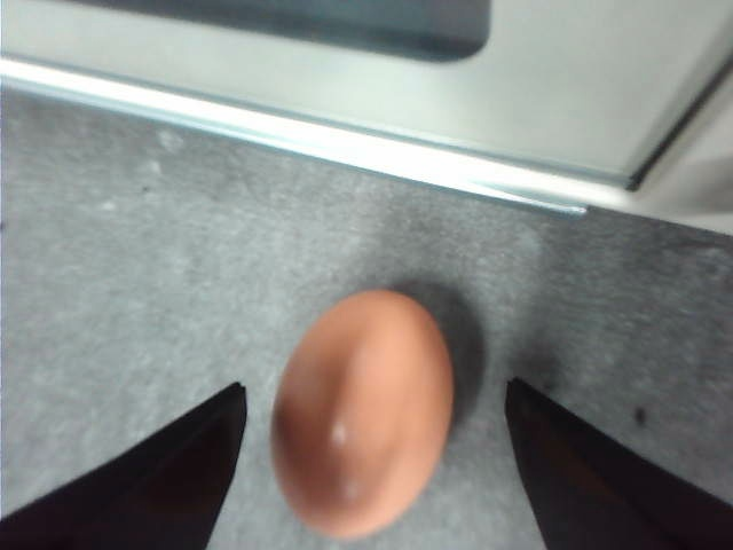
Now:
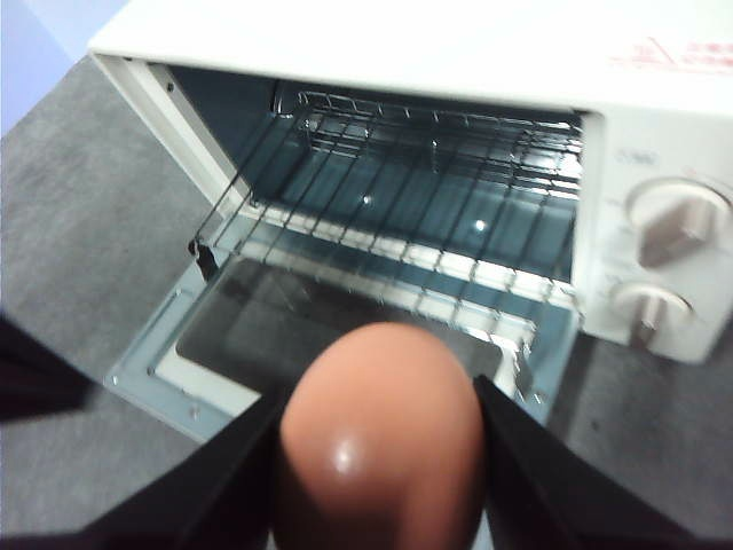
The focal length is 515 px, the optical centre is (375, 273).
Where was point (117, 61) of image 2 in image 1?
out of view
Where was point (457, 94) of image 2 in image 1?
out of view
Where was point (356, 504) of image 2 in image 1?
moved
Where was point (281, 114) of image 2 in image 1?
out of view
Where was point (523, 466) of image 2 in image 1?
on the gripper
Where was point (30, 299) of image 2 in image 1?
out of view
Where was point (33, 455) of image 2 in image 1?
out of view
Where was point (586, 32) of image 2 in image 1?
out of view
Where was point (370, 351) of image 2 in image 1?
moved
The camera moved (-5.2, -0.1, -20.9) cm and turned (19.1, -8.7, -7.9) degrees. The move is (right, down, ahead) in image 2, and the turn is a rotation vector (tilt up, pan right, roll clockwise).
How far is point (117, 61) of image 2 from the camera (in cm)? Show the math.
Match in image 1: out of view, so can't triangulate
Depth by eye ≈ 31.1 cm
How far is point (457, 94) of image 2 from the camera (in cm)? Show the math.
Match in image 1: out of view, so can't triangulate
Depth by eye ≈ 20.4 cm
